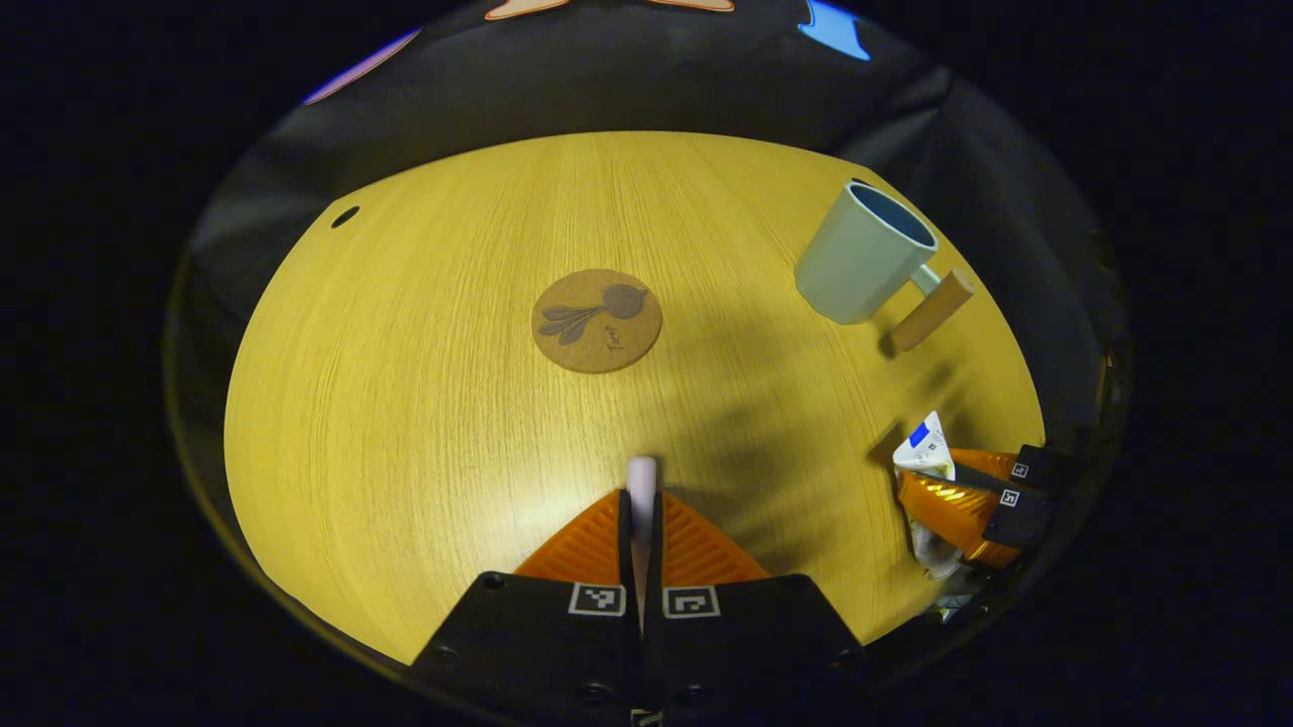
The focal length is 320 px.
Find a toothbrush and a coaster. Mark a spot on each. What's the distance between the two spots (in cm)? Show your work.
Toothbrush: at (642, 483), depth ≈ 14.2 cm
Coaster: at (596, 320), depth ≈ 20.9 cm
Gap in the image plane ≈ 10.2 cm
Depth gap = 20.9 − 14.2 = 6.7 cm
Straight-line distance = √(gap in the image plane² + depth gap²) = √(10.2² + 6.7²) = 12.2 cm
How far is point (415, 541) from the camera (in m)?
0.14
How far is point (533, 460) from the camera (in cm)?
16.8
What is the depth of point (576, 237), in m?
0.25
